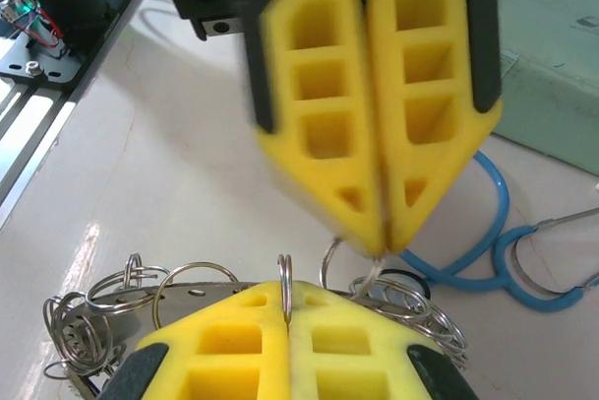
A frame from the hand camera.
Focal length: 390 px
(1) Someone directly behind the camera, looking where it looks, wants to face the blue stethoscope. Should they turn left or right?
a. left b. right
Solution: b. right
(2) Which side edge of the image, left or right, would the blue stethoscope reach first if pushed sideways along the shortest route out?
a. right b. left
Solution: a. right
